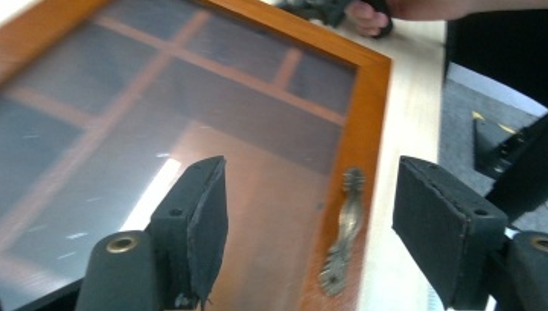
Q1. Estimate the camera's range to the surface at (461, 75). I need it in centimetres. Return JSON.
A1. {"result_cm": 163.5}

Q2. am i right that the surface at (35, 84) is further from camera than the surface at (76, 243)
Return JSON.
A2. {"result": true}

Q3. How far from the camera would you say the surface at (318, 198) is, in centimetres? Return JSON.
A3. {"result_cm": 21.3}

Q4. How far is the surface at (486, 58) from where the picture was taken, in centimetres? Return JSON.
A4. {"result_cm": 138.8}

Q5. Tell me the distance from the camera to the surface at (169, 157). I need it in centimetres. Return JSON.
A5. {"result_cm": 20.7}

Q6. Compute the depth of the surface at (95, 159) in camera coordinates. I need it in centimetres. Return JSON.
A6. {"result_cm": 19.5}

